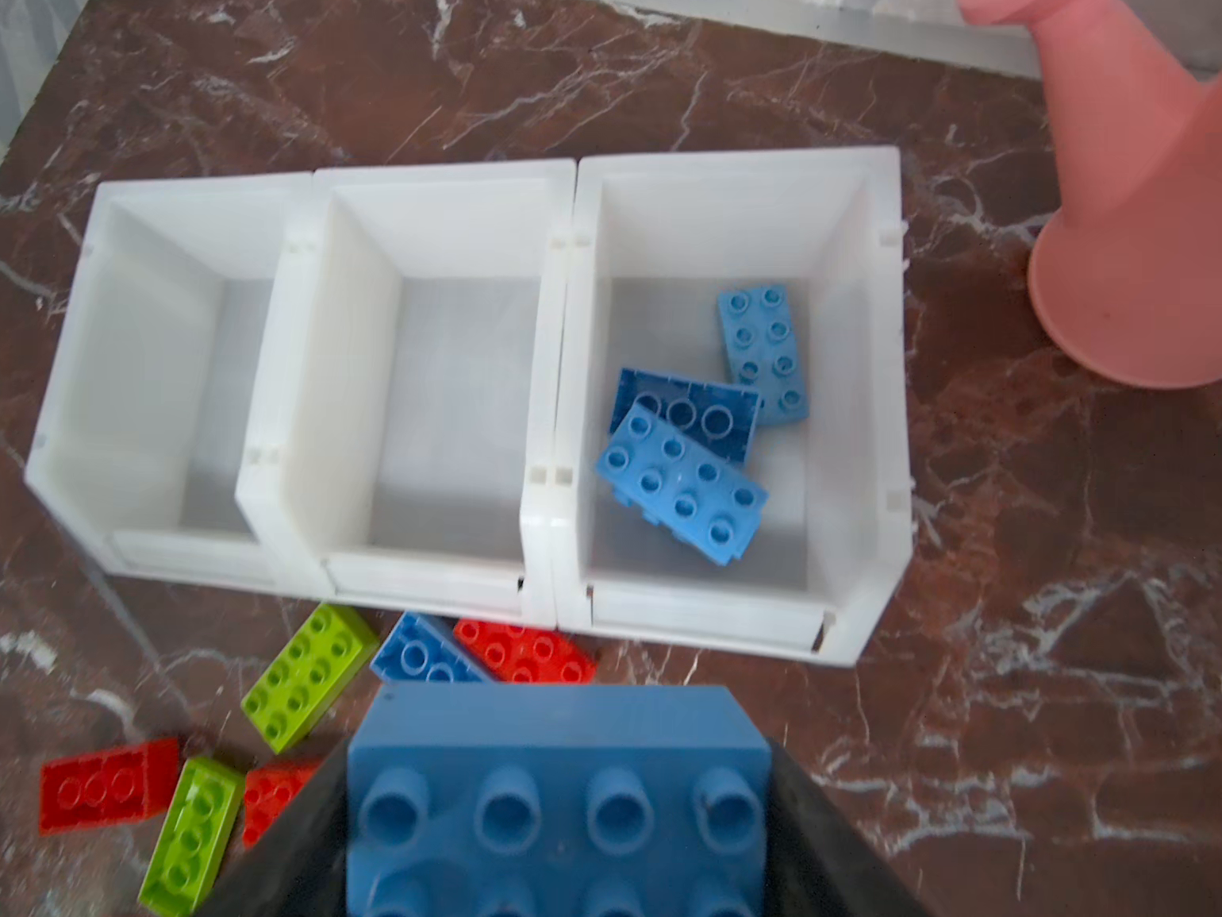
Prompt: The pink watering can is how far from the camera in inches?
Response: 7 inches

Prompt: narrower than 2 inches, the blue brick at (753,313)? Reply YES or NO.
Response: YES

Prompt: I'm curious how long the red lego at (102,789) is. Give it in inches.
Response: 3 inches

